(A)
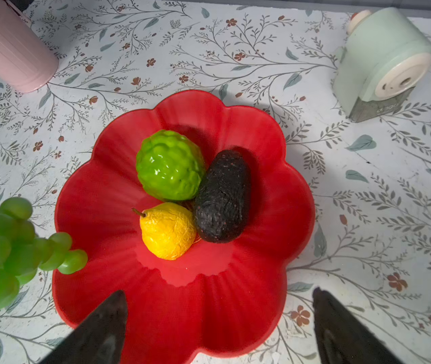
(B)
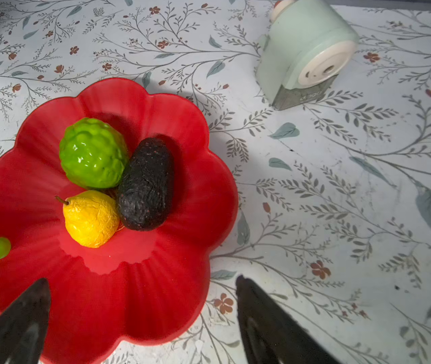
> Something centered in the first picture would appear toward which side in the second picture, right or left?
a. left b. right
a
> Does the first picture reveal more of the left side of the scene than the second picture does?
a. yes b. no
a
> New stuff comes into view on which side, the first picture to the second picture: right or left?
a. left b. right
b
